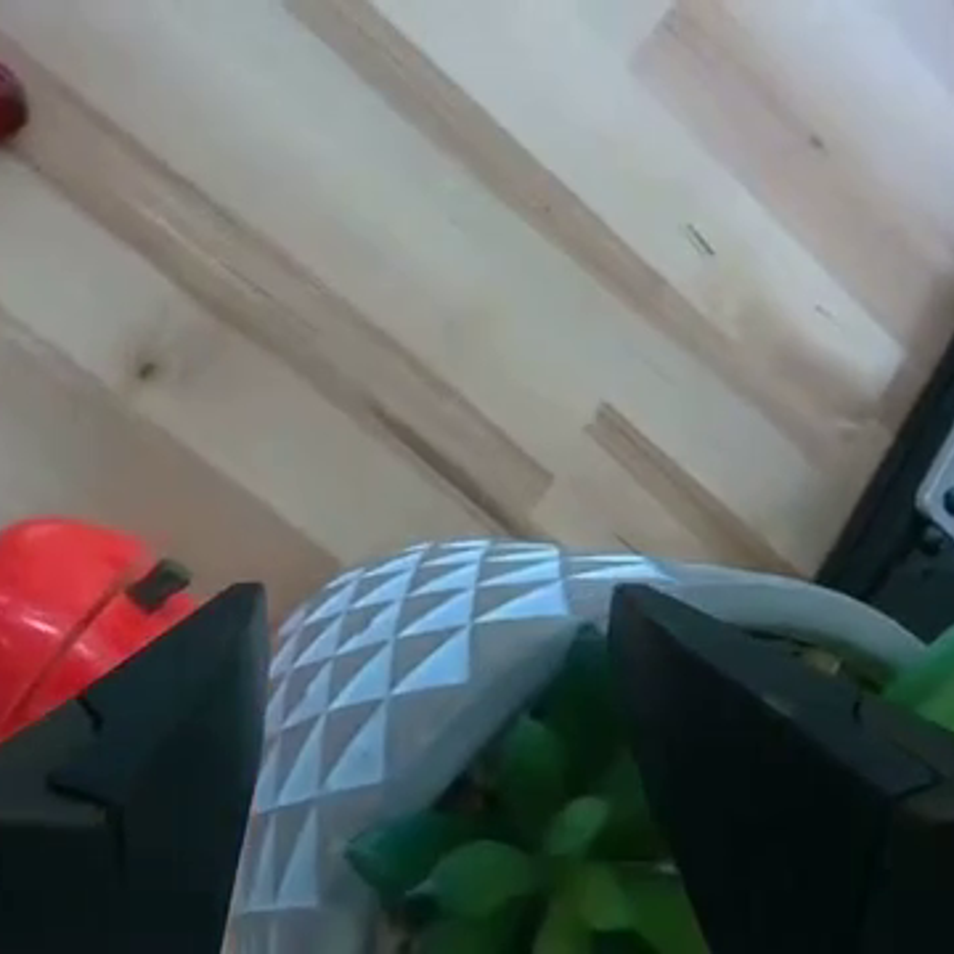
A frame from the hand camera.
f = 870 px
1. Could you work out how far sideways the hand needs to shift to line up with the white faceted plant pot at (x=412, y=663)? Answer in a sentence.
My estimate is 0.6 cm left.
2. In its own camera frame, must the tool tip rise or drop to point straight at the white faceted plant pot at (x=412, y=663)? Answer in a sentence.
Shift down.
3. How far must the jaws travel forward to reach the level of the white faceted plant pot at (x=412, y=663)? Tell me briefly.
About 1.7 cm.
